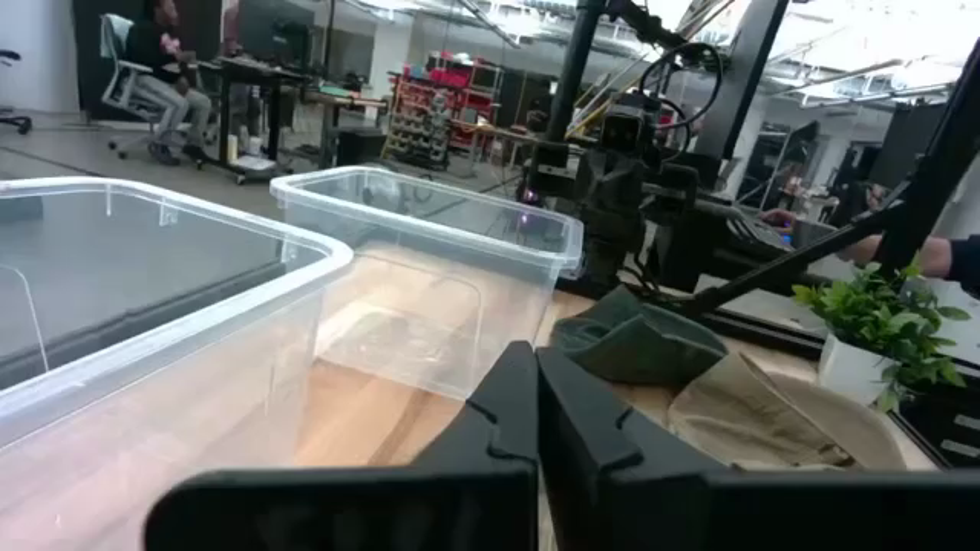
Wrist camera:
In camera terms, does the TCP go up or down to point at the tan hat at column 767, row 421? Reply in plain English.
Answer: Move down in the image.
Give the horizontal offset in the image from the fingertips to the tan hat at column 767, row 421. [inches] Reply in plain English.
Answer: It comes to 7.6 in to the right.
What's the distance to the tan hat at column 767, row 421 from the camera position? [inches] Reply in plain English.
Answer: Maybe 14.5 in.
